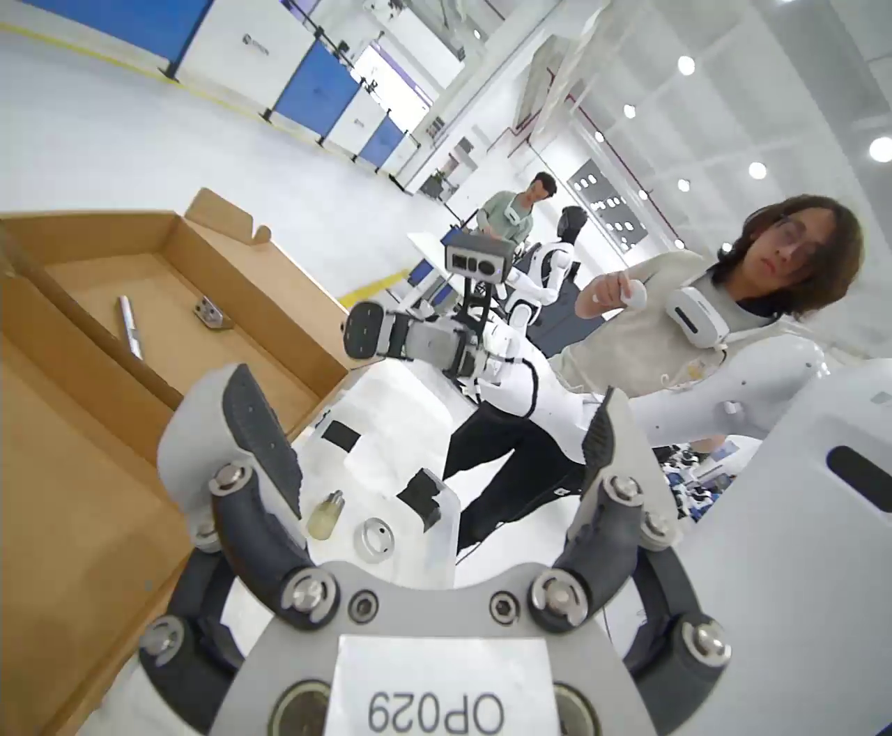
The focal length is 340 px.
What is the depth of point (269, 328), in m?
0.464
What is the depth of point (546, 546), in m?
2.147
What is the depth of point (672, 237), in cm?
590.6
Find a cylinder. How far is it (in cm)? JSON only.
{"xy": [327, 514], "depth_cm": 35.7}
